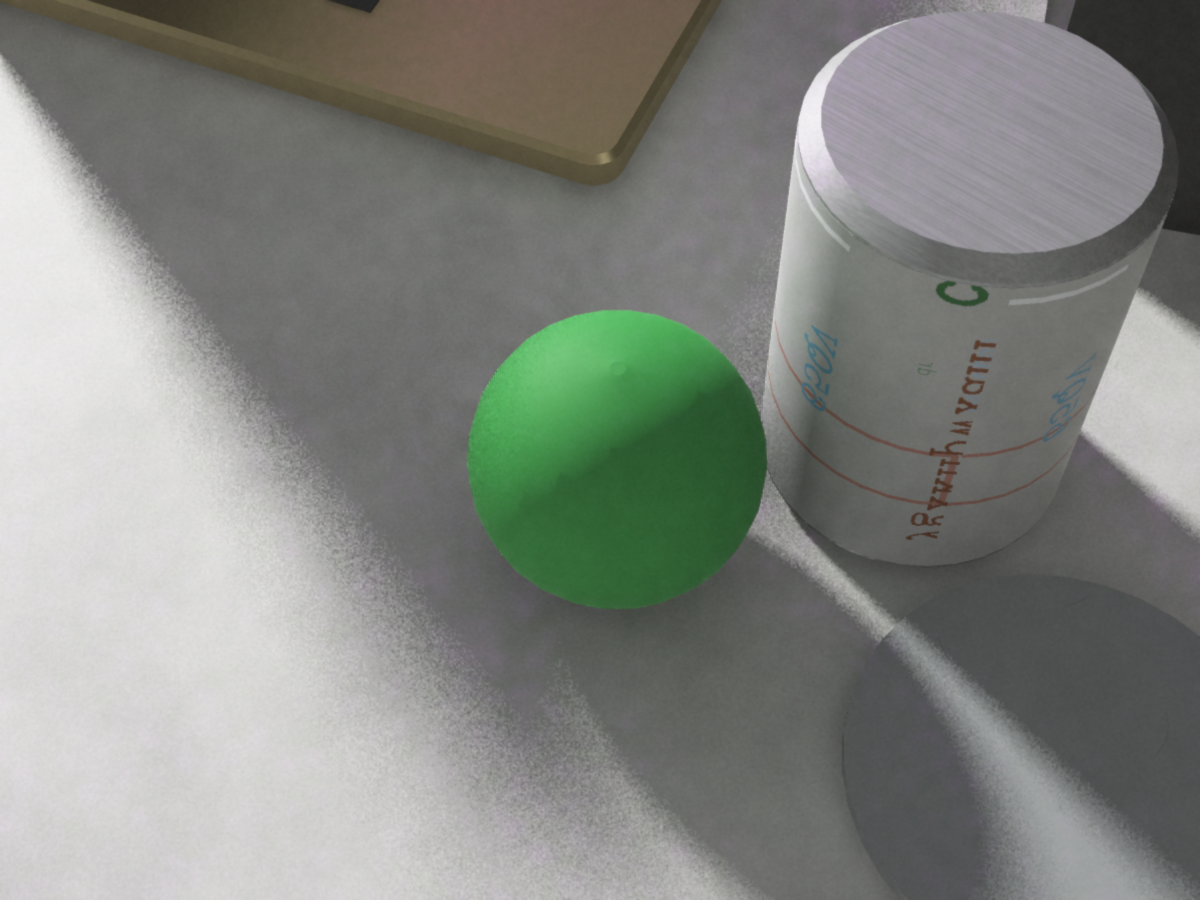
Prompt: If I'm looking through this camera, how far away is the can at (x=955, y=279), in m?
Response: 0.309 m

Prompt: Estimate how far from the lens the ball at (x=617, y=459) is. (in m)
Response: 0.341 m

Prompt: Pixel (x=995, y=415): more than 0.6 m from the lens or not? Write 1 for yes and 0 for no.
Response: 0

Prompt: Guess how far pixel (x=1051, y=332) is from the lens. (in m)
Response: 0.322 m

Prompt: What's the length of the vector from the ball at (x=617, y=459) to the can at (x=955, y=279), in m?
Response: 0.077 m

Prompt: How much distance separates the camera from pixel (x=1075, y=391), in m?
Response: 0.348 m

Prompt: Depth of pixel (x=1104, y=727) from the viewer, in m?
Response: 0.368 m

